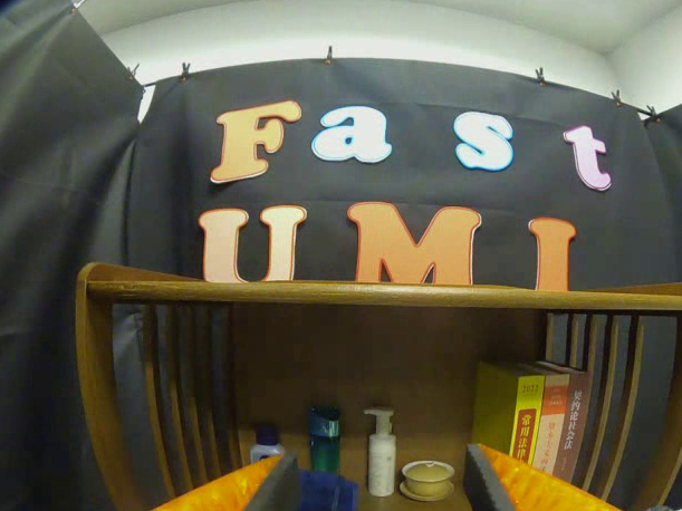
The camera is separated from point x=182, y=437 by 16.4 inches.
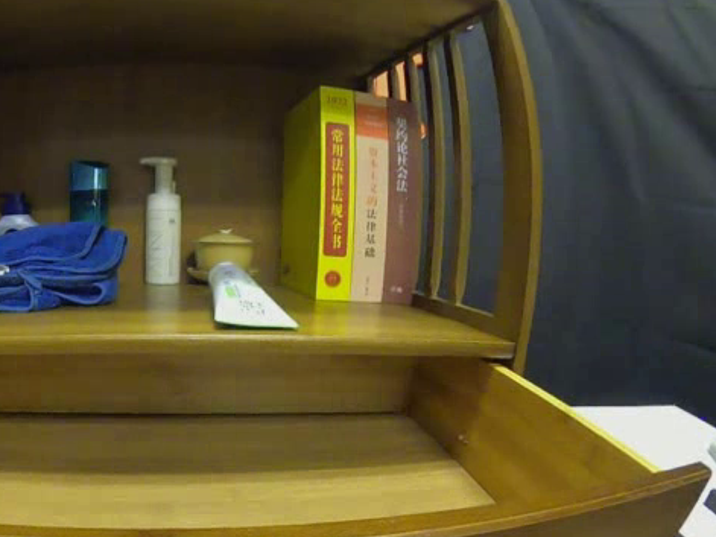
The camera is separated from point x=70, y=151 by 25.0 inches.
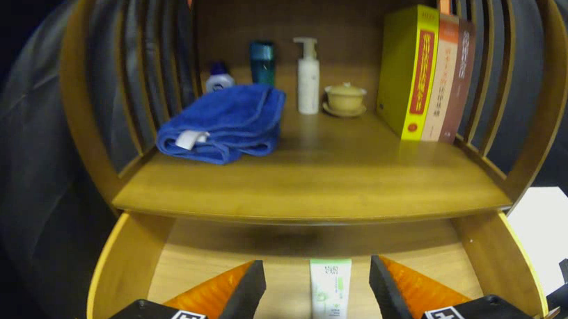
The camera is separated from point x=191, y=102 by 19.6 inches.
